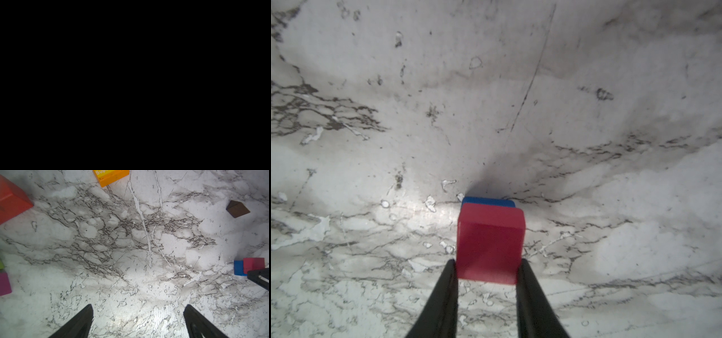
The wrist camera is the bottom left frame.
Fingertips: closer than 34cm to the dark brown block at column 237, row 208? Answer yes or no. Yes
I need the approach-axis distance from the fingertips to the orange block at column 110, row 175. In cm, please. 13.8cm from the fingertips.
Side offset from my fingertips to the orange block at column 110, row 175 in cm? It's 4.4cm to the left.
